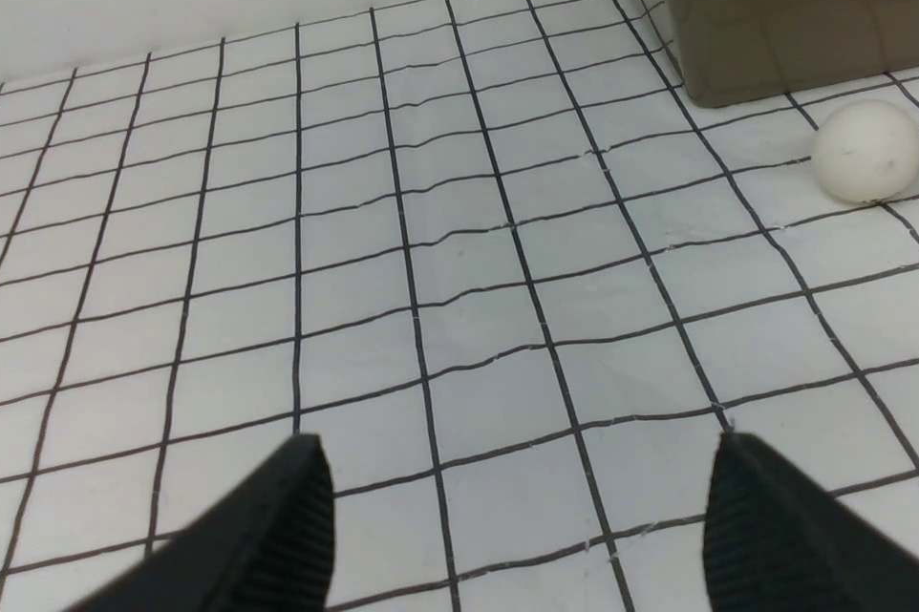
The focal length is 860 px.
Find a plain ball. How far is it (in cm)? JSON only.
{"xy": [868, 137], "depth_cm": 33.4}
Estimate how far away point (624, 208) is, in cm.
37.1
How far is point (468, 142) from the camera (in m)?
0.426
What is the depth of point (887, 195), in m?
0.342
